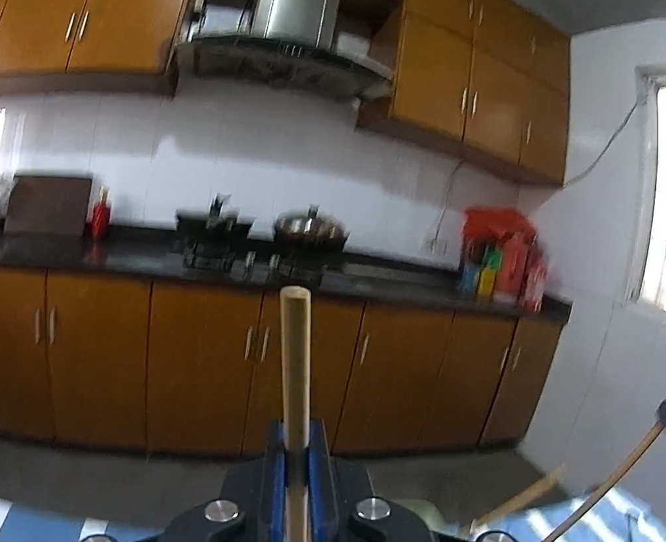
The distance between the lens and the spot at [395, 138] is six feet.
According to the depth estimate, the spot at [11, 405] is four feet from the camera.
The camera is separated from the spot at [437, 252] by seven feet.
